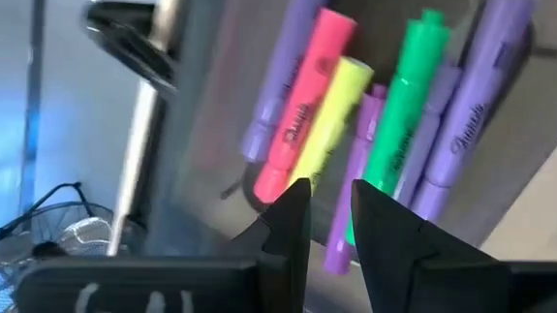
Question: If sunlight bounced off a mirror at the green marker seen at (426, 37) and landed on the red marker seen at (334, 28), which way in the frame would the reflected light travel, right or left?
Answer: left

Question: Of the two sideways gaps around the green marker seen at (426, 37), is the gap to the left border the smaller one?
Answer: no

